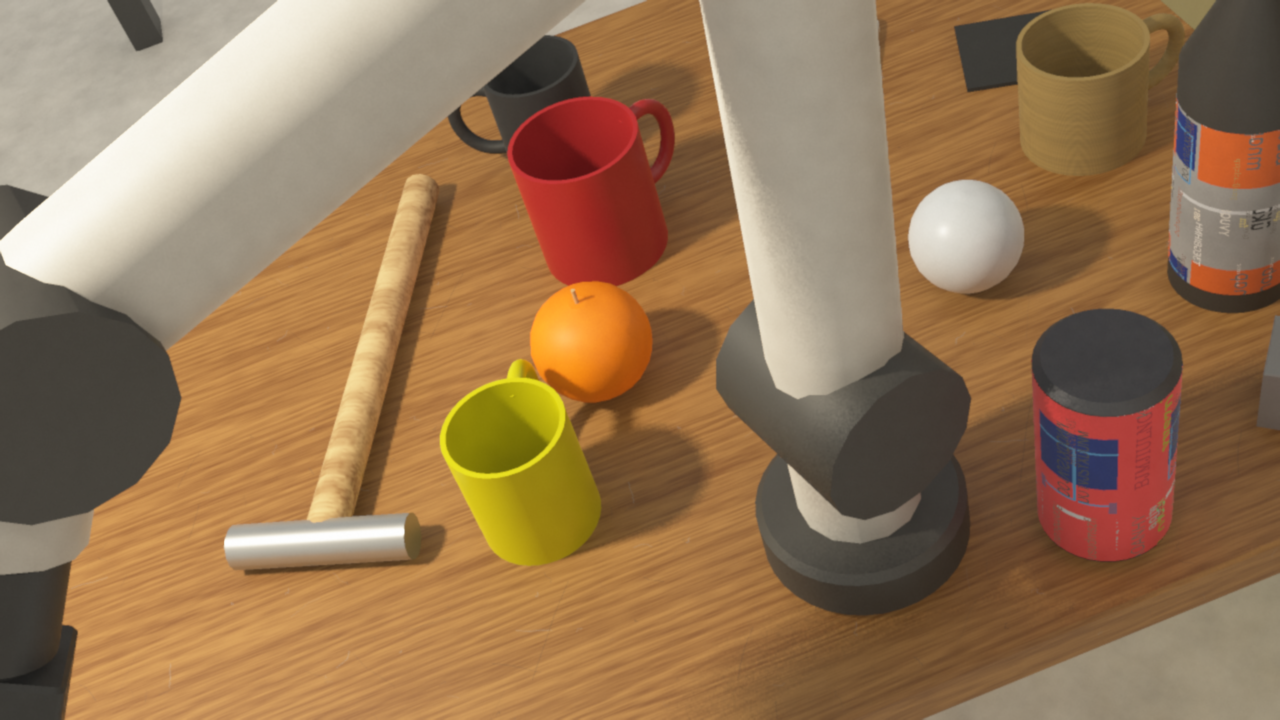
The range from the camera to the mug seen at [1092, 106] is 0.88 meters.
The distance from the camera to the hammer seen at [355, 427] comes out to 0.87 meters.
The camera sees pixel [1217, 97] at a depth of 0.72 meters.
